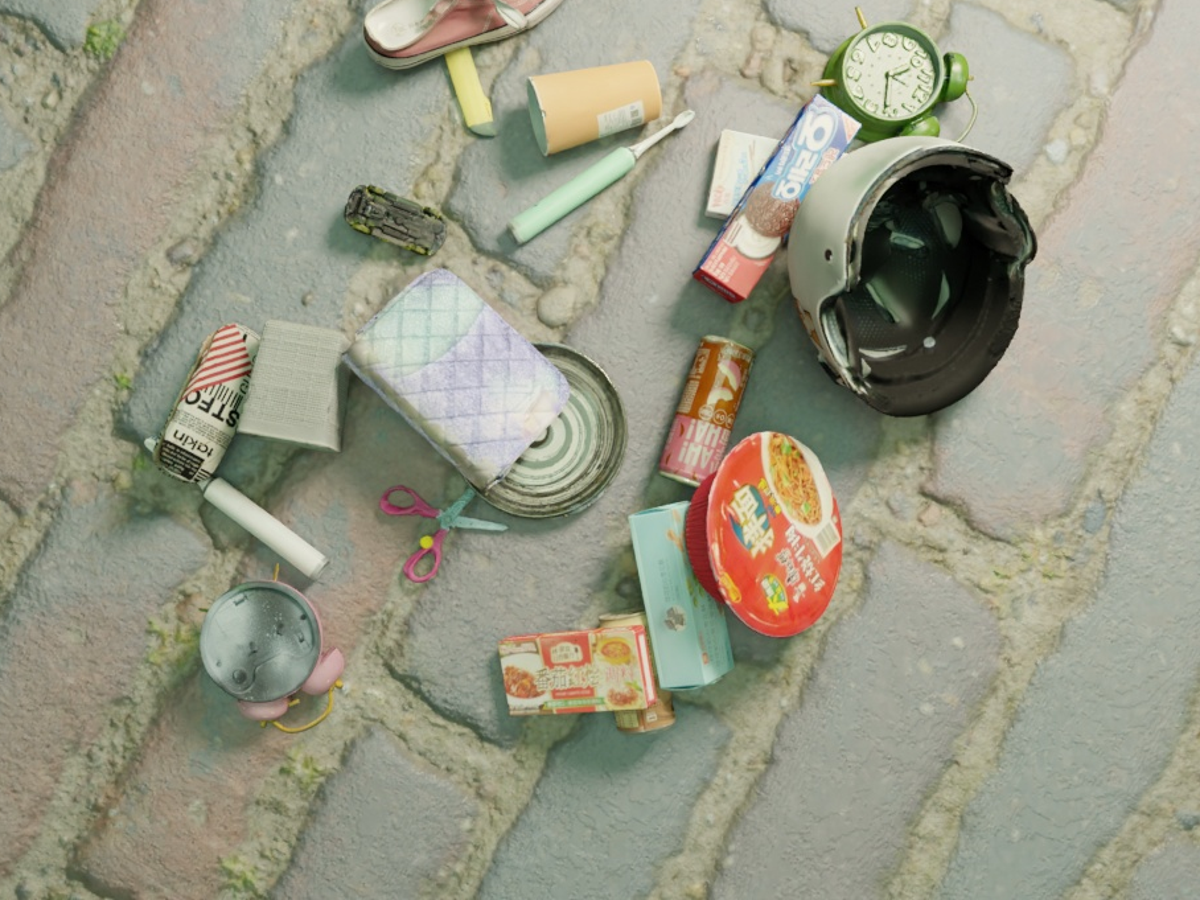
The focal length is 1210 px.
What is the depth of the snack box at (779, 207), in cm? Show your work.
Edges: (837, 108), (714, 291)
Actual span across the line of sight ≈ 21.5 cm
Span in the image = √((837 − 714)² + (291 − 108)²) = 220 px
Depth = focal length × actual span / span in the image = 1210 × 21.5 / 220 = 118.2 cm
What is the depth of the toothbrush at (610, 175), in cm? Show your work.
Edges: (511, 235), (694, 113)
Actual span across the line of sight ≈ 22.2 cm
Span in the image = √((694 − 511)² + (235 − 113)²) = 220 px
Depth = focal length × actual span / span in the image = 1210 × 22.2 / 220 = 122.1 cm
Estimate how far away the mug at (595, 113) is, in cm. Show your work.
Edges: (530, 118), (662, 100)
Actual span across the line of sight ≈ 13.3 cm
Span in the image = √((662 − 530)² + (118 − 100)²) = 133 px
Depth = focal length × actual span / span in the image = 1210 × 13.3 / 133 = 121.0 cm
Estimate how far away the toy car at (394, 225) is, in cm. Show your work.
Edges: (347, 201), (445, 238)
Actual span across the line of sight ≈ 10.5 cm
Span in the image = √((445 − 347)² + (238 − 201)²) = 105 px
Depth = focal length × actual span / span in the image = 1210 × 10.5 / 105 = 121.0 cm
